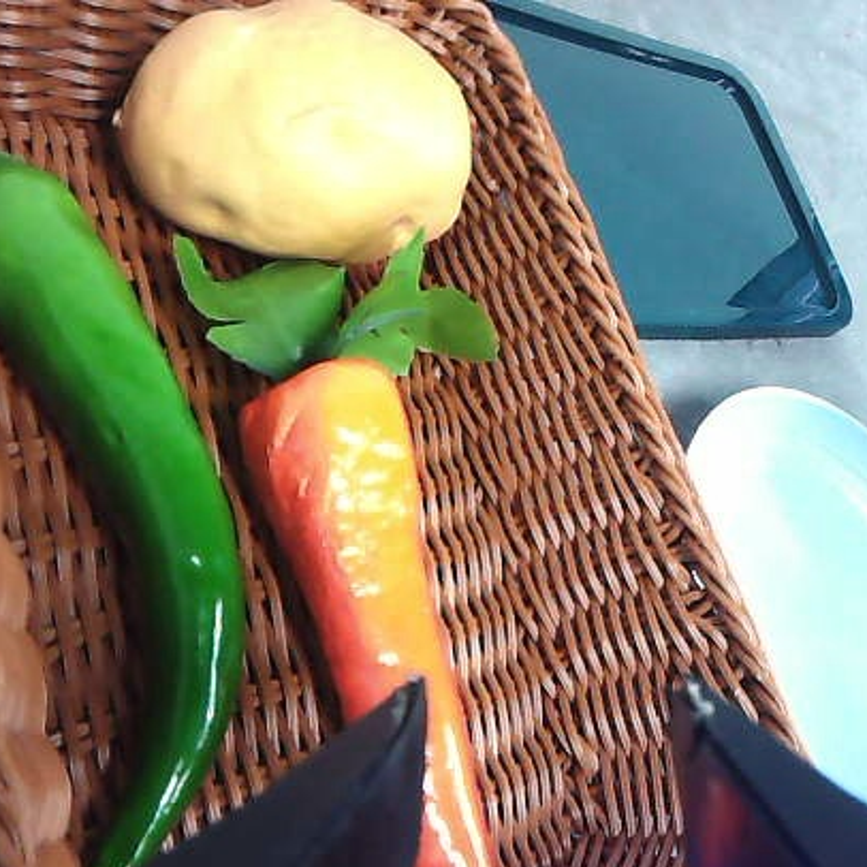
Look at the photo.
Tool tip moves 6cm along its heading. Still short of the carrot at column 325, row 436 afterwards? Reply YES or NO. YES.
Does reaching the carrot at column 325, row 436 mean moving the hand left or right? It's left for the carrot at column 325, row 436.
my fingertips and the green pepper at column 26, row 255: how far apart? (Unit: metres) About 0.157m straight-line.
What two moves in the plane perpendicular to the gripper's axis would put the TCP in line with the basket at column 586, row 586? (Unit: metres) The gripper should go 0.010m right and 0.047m down.
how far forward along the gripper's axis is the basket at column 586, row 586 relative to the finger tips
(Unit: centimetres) Something like 14.2cm.
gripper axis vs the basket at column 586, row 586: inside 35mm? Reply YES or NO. NO.
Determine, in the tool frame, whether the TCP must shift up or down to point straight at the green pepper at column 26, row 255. Go up.
